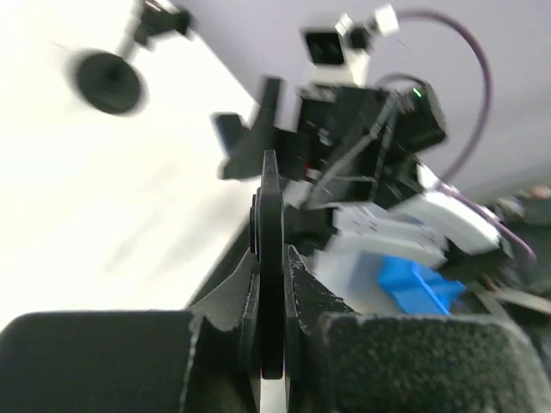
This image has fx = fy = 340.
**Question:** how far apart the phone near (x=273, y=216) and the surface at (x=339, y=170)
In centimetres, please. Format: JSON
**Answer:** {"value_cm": 17.6}

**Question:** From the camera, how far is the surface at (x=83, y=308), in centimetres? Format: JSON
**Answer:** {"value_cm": 42.1}

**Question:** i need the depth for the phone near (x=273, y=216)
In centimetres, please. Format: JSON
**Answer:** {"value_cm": 11.0}

